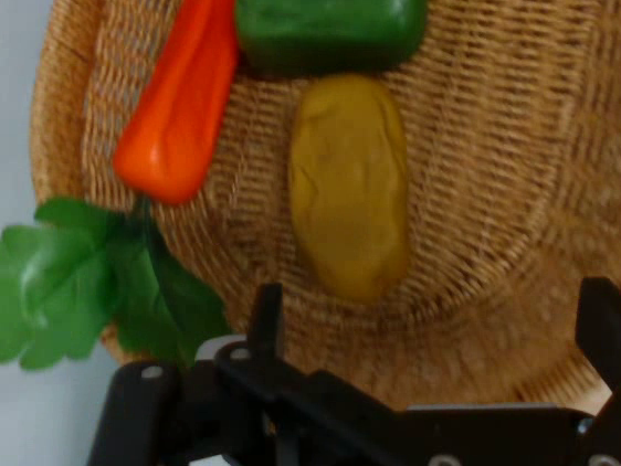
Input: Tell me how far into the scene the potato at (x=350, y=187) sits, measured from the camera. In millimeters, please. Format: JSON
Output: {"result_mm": 260}
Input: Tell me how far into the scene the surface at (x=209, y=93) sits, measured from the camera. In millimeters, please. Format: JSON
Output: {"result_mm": 303}
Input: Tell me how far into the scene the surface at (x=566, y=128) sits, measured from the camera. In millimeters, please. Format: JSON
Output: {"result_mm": 290}
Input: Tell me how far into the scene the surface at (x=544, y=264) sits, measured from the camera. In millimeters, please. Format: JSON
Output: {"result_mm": 286}
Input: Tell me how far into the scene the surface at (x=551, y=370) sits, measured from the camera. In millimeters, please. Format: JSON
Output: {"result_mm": 279}
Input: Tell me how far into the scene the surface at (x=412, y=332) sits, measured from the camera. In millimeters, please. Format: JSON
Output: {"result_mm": 298}
